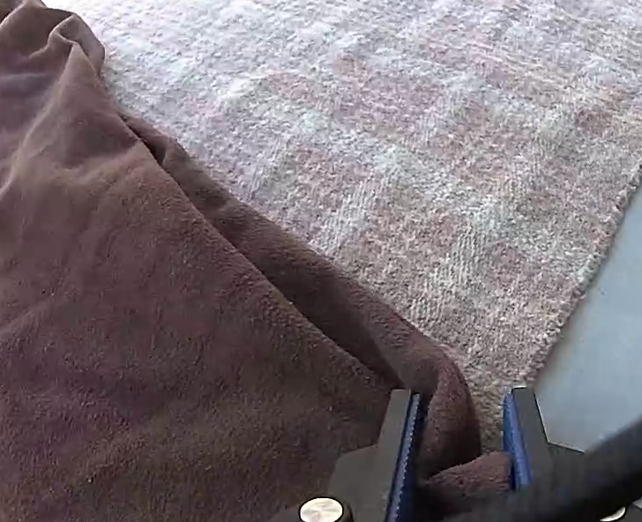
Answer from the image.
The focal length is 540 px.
The camera is separated from pixel column 395, row 305 by 145 mm.
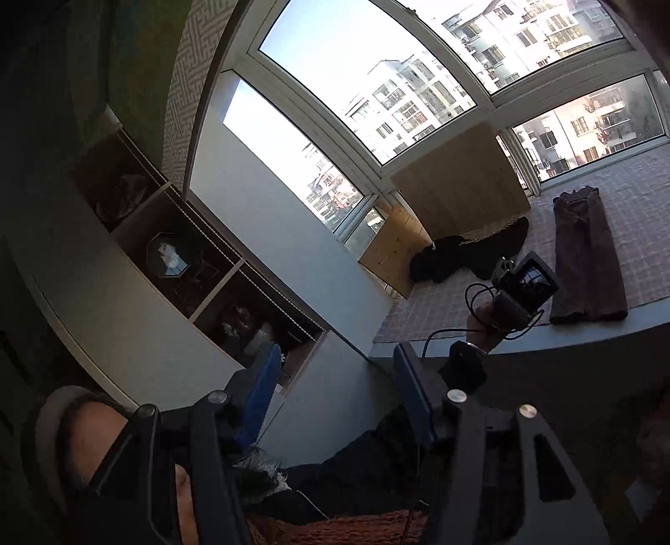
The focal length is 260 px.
The camera is separated from pixel column 406, row 260 by 1223 mm.
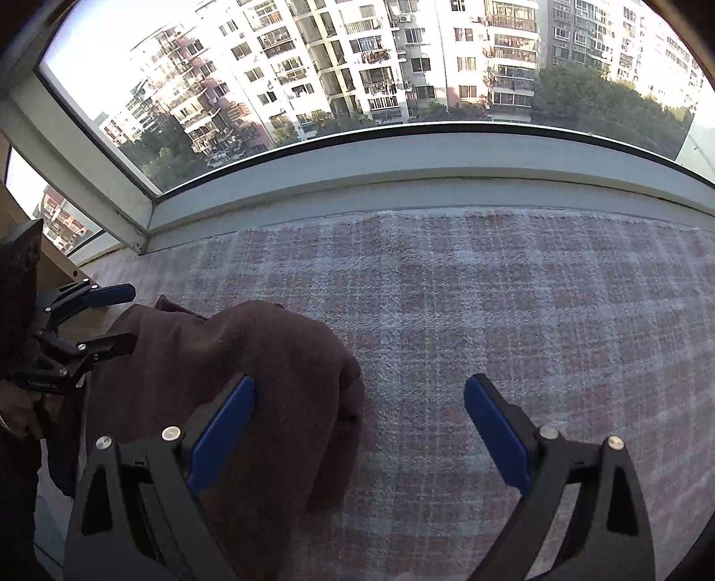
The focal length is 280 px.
The camera is separated from pixel column 456, row 94 by 157 mm.
